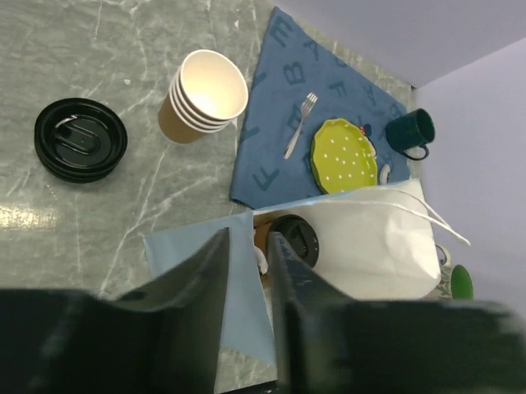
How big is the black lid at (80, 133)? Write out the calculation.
True span ≈ 9.4 cm
Edges: (80, 98), (80, 182)
Span in pixels = 182 − 98 = 84 px
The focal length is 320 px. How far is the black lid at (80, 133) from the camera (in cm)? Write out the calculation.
Distance = focal length × true span / span in pixels = 320 × 9.4 / 84 = 35.8 cm
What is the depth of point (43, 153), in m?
0.330
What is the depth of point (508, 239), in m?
0.744
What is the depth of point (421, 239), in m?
0.343
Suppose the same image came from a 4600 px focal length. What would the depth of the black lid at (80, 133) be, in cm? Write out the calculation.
Distance = focal length × true span / span in pixels = 4600 × 9.4 / 84 = 514.8 cm
